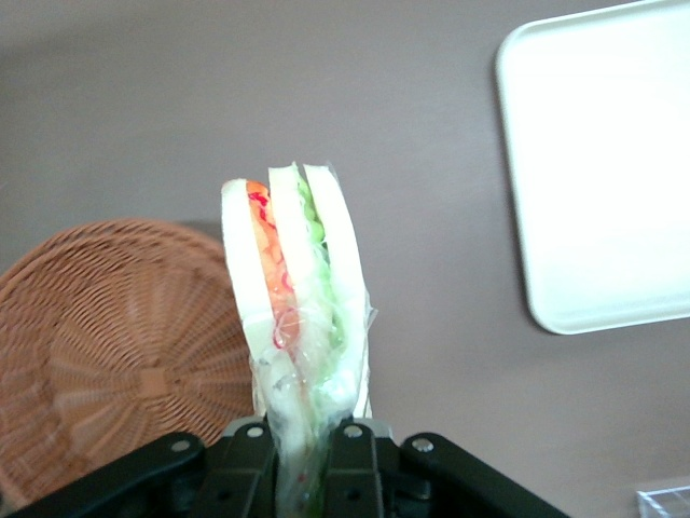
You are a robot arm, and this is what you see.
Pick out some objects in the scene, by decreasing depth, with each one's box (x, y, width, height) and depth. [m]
brown wicker basket: [0, 219, 252, 287], 0.376 m
white tray: [497, 0, 193, 333], 0.353 m

